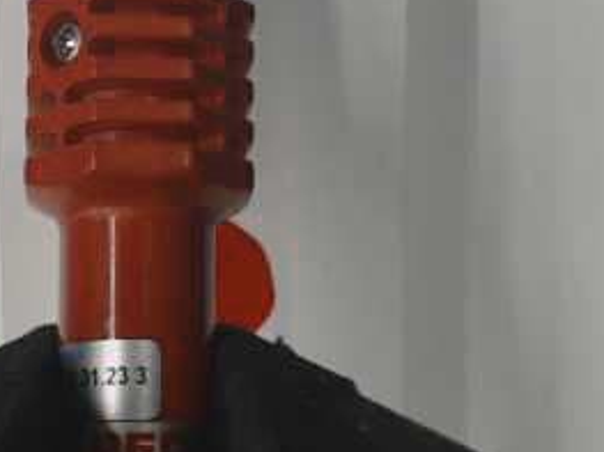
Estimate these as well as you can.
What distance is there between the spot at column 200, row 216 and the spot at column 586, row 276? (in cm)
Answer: Around 9 cm, point to point.
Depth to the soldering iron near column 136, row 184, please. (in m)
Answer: 0.15 m, roughly.
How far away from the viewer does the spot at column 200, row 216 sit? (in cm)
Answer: The spot at column 200, row 216 sits about 15 cm away.
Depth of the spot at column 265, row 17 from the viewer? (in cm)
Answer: 20 cm from the camera.
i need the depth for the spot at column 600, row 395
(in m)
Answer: Depth: 0.23 m.
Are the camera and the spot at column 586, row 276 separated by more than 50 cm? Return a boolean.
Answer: False
